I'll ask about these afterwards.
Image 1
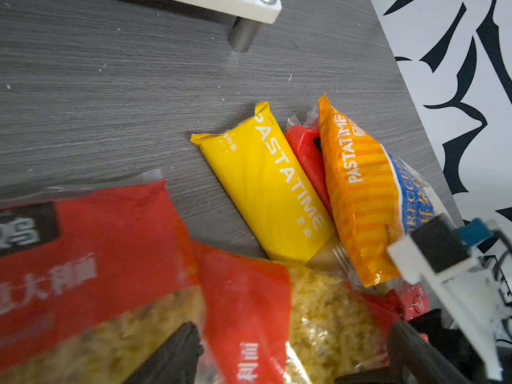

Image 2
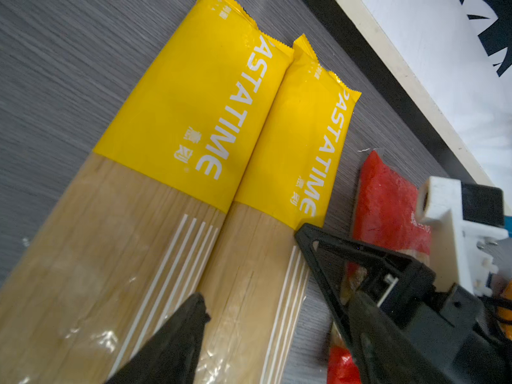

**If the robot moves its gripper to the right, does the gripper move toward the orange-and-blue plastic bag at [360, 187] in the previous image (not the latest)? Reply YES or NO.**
YES

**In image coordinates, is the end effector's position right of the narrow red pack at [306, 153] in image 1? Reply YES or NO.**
NO

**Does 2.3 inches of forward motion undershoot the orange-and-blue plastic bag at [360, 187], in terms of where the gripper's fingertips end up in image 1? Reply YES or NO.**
YES

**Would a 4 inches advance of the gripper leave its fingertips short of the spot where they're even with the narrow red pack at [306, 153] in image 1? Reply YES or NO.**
YES

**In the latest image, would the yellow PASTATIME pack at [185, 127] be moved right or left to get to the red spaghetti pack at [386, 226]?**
right

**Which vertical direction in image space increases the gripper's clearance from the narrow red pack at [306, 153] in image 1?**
down

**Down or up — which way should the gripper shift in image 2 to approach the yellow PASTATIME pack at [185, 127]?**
up

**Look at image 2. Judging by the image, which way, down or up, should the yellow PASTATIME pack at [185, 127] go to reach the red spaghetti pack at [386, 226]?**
down

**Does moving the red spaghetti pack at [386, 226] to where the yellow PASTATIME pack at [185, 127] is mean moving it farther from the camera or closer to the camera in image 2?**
closer

